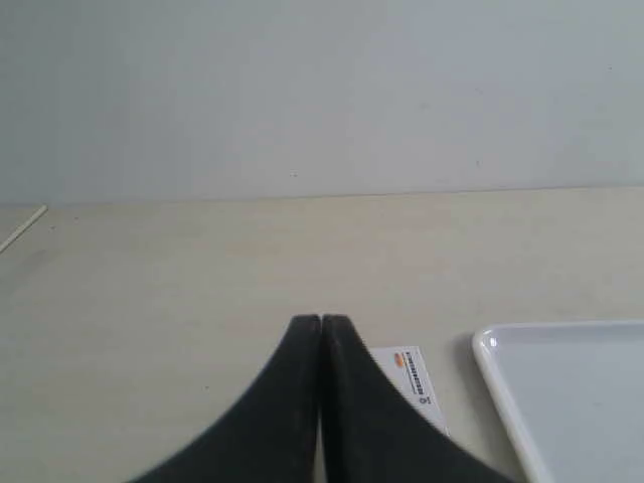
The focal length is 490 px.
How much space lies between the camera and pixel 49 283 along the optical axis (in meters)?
0.532

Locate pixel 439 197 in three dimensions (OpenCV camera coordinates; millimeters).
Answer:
(166, -30, 689)

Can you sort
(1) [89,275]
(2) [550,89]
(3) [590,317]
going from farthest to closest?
(2) [550,89] > (1) [89,275] > (3) [590,317]

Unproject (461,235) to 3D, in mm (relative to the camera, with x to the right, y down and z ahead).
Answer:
(168, 20, 590)

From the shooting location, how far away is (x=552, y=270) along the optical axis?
0.516 meters

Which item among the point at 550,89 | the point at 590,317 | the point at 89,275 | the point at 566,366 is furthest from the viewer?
the point at 550,89

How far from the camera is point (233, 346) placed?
1.405 feet

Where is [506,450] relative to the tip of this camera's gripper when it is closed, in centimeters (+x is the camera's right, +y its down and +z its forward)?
(12.0, 11.9, 20.7)

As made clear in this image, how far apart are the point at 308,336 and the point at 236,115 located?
569 millimetres

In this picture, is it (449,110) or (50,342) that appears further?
(449,110)

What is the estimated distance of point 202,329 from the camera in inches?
17.75

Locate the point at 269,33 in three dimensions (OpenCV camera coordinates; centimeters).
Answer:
(-6.0, -21.8, 58.4)

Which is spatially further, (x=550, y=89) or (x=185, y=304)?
(x=550, y=89)

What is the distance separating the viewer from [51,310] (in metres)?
0.487

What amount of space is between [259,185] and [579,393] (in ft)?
1.523

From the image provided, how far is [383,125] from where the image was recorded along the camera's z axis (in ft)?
2.124

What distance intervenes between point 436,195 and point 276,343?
0.363m

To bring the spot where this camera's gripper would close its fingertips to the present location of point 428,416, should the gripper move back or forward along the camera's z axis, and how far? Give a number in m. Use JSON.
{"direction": "forward", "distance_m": 0.234}

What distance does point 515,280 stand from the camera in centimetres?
50.1

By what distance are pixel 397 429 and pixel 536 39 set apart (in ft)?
2.047

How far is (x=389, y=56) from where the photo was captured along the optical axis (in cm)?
60.0

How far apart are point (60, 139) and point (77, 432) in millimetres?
429

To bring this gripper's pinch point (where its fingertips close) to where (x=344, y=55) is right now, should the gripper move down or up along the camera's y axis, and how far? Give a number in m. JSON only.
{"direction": "up", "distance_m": 0.229}

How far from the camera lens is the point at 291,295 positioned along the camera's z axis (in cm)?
49.4

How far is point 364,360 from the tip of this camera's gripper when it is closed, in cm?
2.8

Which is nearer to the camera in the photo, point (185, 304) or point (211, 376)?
point (211, 376)

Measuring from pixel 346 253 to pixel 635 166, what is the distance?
0.434 meters
